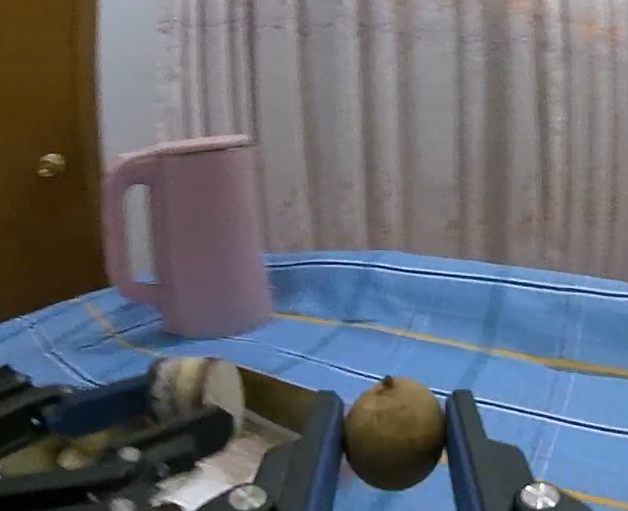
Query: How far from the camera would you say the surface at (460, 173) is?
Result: About 137.6 centimetres.
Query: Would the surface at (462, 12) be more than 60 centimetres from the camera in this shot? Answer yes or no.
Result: Yes.
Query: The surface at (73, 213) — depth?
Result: About 110.6 centimetres.
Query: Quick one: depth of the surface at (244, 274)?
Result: About 53.9 centimetres.
